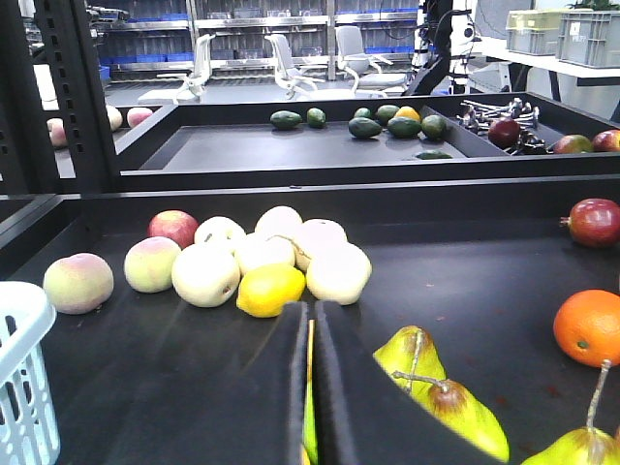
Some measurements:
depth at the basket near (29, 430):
36.6 cm
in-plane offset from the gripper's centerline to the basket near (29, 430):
20.9 cm to the left, 21.1 cm down
